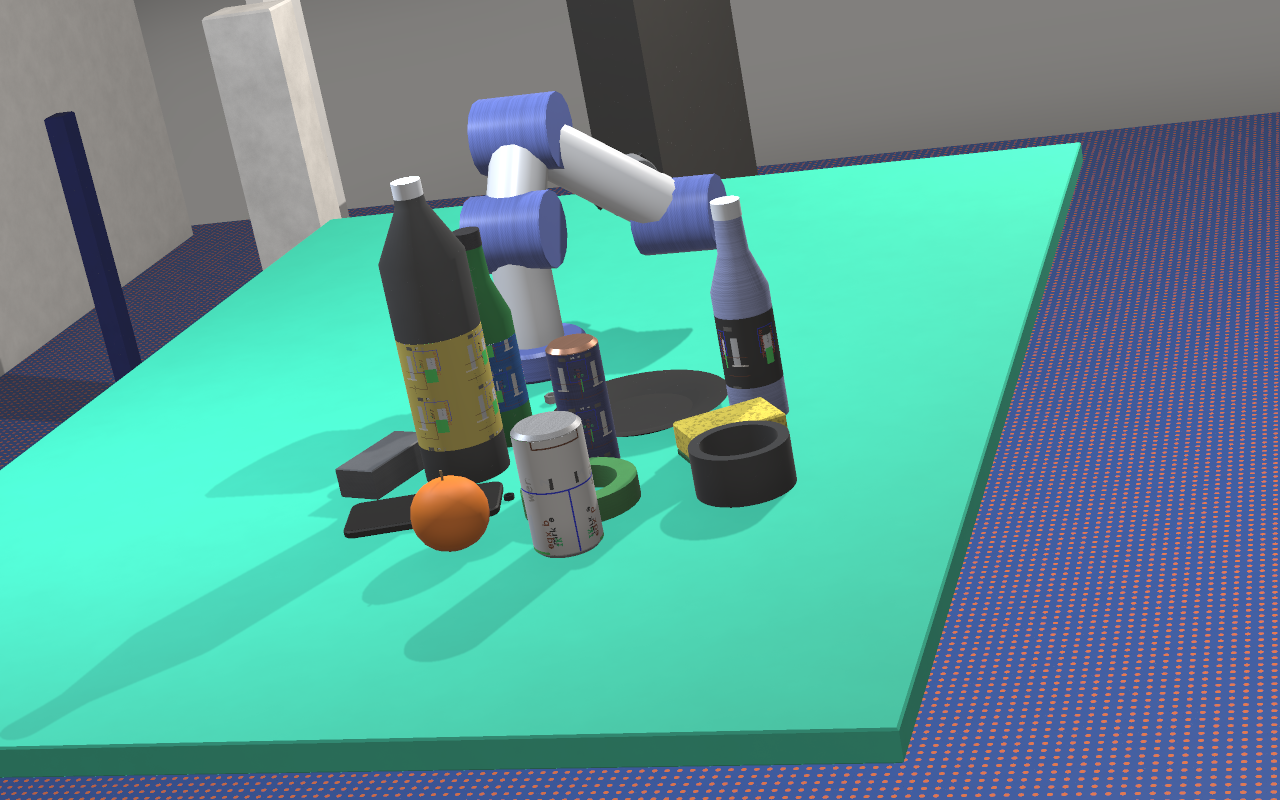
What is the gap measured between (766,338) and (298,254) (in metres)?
1.211

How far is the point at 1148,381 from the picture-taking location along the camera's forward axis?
14.842ft

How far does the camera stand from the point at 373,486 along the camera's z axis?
2201 mm

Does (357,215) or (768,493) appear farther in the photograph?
(357,215)

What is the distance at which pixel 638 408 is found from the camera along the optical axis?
2313mm

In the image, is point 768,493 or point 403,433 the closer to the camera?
point 768,493

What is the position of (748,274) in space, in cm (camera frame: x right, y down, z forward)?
(10.9, -12.6, 217.2)

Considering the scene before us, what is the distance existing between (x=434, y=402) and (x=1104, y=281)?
129.61 inches

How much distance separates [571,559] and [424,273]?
0.340m

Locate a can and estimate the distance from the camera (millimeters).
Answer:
(557, 484), 1956 millimeters

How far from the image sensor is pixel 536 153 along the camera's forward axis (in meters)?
2.457

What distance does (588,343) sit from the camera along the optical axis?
2.130 m

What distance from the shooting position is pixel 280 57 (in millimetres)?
3447

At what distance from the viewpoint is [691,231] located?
8.294ft

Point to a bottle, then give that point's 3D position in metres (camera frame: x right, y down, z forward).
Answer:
(744, 313), at (0.105, -0.087, 2.176)

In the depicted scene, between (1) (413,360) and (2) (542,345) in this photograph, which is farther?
(2) (542,345)

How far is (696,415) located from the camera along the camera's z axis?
2.173 meters

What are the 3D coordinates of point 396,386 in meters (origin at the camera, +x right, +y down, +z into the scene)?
(-0.285, -0.016, 2.543)

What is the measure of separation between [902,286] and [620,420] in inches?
17.91
